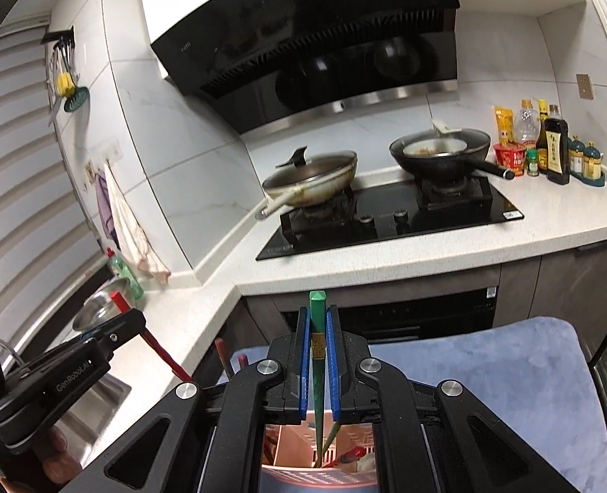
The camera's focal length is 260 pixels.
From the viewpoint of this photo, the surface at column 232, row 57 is 620 millimeters away.
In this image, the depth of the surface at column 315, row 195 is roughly 749 millimeters.
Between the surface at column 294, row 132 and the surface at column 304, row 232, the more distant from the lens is the surface at column 294, row 132.
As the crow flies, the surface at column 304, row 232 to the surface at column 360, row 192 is 340 millimeters.
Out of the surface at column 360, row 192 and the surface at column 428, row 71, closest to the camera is the surface at column 428, row 71.
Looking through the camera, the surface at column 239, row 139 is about 1075 millimeters away.
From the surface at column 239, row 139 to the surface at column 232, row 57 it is 468 millimeters.
